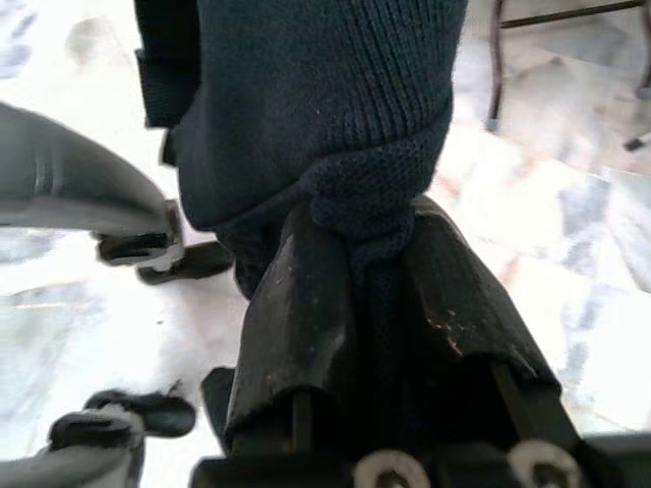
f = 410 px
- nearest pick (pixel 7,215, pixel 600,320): pixel 7,215
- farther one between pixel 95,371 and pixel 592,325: pixel 592,325
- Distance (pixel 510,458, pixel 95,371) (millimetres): 798
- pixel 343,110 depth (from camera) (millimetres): 62
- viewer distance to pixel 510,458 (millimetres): 60
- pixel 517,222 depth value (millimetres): 882
